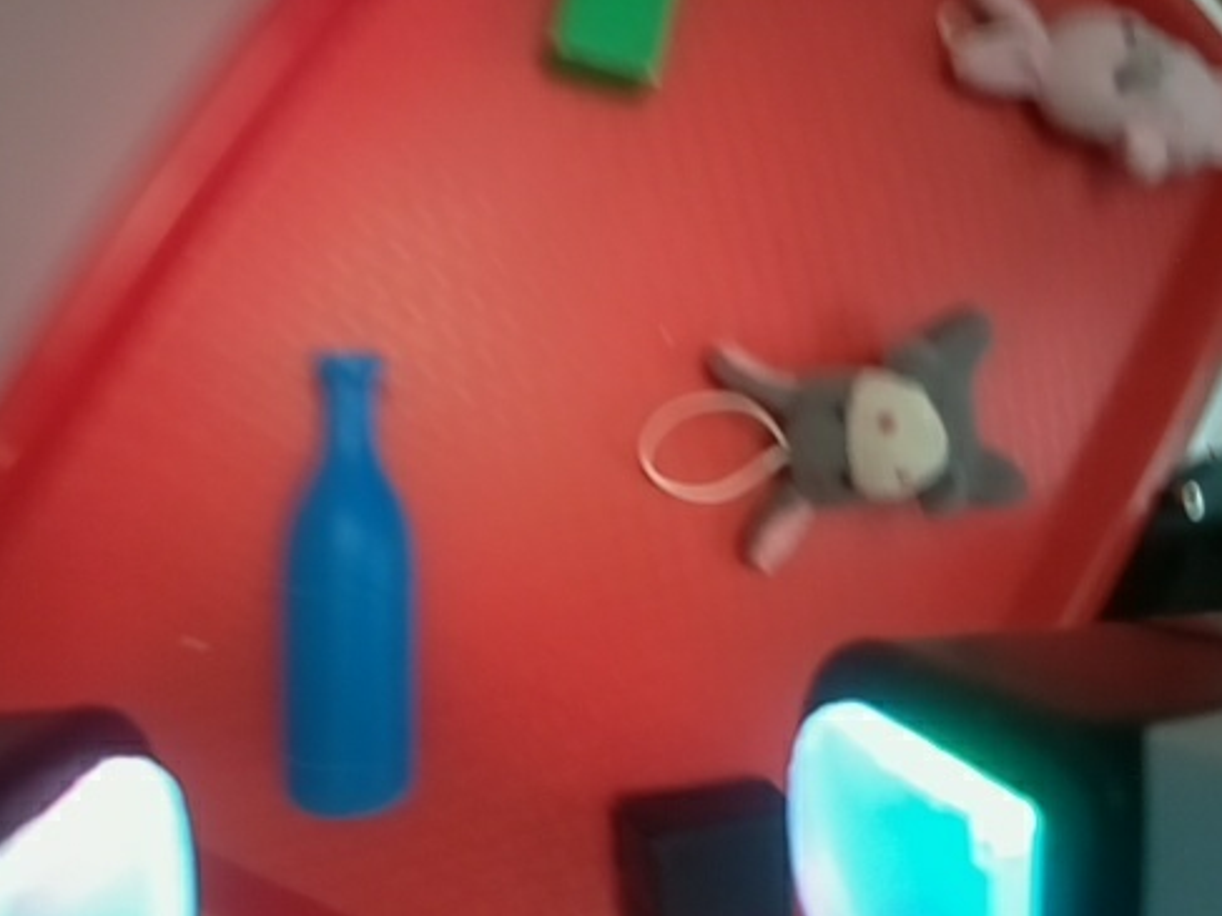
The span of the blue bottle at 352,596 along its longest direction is 108 mm.
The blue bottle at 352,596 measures 30 mm across.
